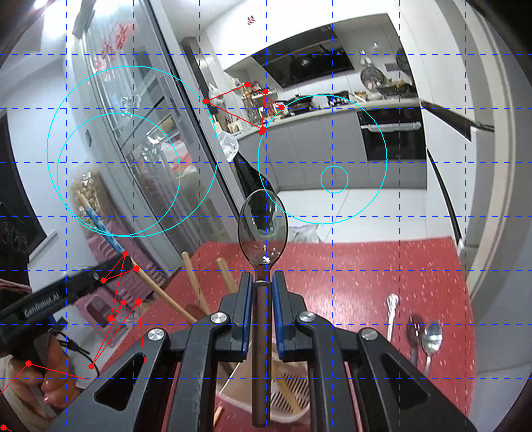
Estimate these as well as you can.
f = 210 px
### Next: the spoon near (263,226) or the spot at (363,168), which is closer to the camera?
spoon near (263,226)

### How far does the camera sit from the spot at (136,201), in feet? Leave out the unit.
3

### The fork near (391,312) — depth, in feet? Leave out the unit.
1

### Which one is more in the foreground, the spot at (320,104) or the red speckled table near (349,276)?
red speckled table near (349,276)

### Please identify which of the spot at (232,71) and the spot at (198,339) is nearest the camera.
spot at (198,339)

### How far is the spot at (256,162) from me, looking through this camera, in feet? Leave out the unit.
7

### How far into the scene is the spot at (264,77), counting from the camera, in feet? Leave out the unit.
7

